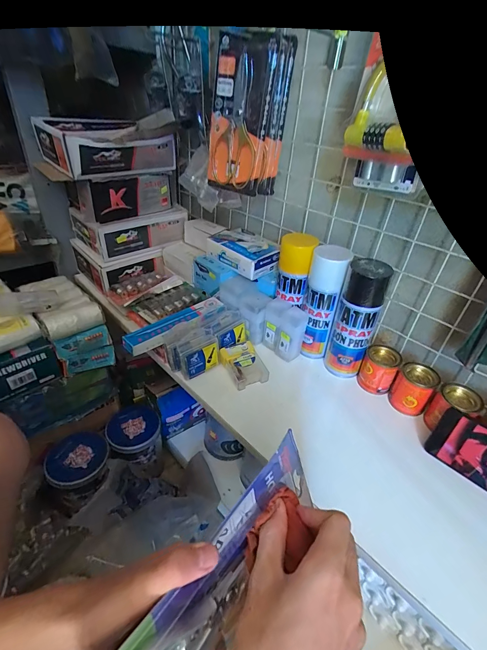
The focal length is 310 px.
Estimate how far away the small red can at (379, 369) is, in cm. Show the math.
Edge pixels: (389, 346), (368, 392)
Actual size parallel to the image plane ≈ 8.6 cm
Size in the image = √((389 − 368)² + (392 − 346)²) = 51 px
Distance = focal length × actual size ÷ size in the image = 310 × 8.6 ÷ 51 = 52.3 cm
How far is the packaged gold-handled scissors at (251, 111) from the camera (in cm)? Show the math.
Edge pixels: (261, 29), (238, 193)
Actual size parallel to the image plane ≈ 30.1 cm
Size in the image = √((261 − 238)² + (193 − 29)²) = 166 px
Distance = focal length × actual size ÷ size in the image = 310 × 30.1 ÷ 166 = 56.2 cm
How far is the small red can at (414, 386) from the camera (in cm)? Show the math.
Edge pixels: (427, 365), (399, 412)
Actual size parallel to the image plane ≈ 8.7 cm
Size in the image = √((427 − 399)² + (412 − 365)²) = 55 px
Distance = focal length × actual size ÷ size in the image = 310 × 8.7 ÷ 55 = 49.0 cm
